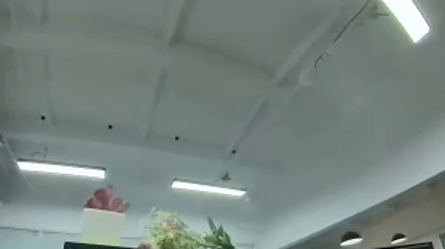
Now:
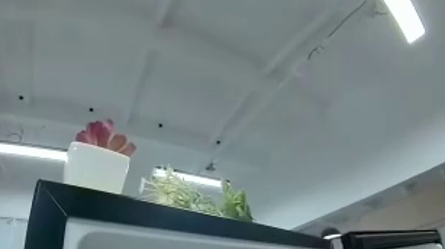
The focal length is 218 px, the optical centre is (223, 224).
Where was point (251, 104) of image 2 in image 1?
[263, 113]
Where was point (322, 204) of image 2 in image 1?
[340, 209]
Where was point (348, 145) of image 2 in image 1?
[363, 148]
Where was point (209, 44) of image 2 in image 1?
[218, 58]
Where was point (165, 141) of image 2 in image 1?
[182, 153]
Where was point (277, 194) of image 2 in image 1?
[295, 199]
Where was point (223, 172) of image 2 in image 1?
[239, 181]
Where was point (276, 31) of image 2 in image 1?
[282, 40]
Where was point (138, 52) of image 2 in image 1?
[150, 71]
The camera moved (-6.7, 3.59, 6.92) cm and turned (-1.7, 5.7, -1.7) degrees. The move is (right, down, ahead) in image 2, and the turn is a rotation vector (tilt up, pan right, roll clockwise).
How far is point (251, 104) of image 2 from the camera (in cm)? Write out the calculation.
Match in image 1: (263, 113)
Lens distortion: too large to triangulate
Depth by eye ≈ 324.5 cm
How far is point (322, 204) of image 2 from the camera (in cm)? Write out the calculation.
Match in image 1: (340, 209)
Lens distortion: too large to triangulate
Depth by eye ≈ 370.7 cm
